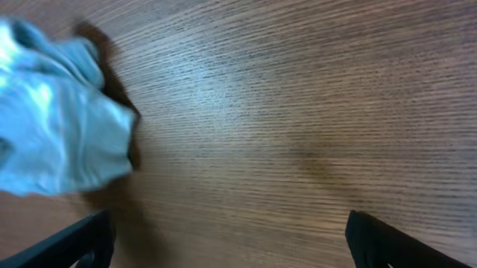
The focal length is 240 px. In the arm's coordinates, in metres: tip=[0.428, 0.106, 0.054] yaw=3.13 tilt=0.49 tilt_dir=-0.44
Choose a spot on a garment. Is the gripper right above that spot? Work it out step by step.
Garment: pixel (67, 126)
Going straight down, the gripper lands at: (281, 168)
Offset right in the picture ≈ -0.174 m
Offset up in the picture ≈ 0.014 m
Picture right, in the arm's axes = (cos(yaw), sin(yaw)) = (cos(3.13), sin(3.13)) = (-1.000, 0.012)
Picture up, in the arm's axes = (-sin(yaw), cos(yaw)) = (-0.012, -1.000)
Move = offset right × picture right + offset up × picture up = -0.174 × (-1.000, 0.012) + 0.014 × (-0.012, -1.000) = (0.174, -0.016) m
Goal = tip + move = (0.428, 0.106) + (0.174, -0.016) = (0.602, 0.090) m
Length of the move = √(0.174² + (-0.016)²) = 0.175 m
Lined up (within 0.02 m)? 0.175 ≥ 0.02, so no
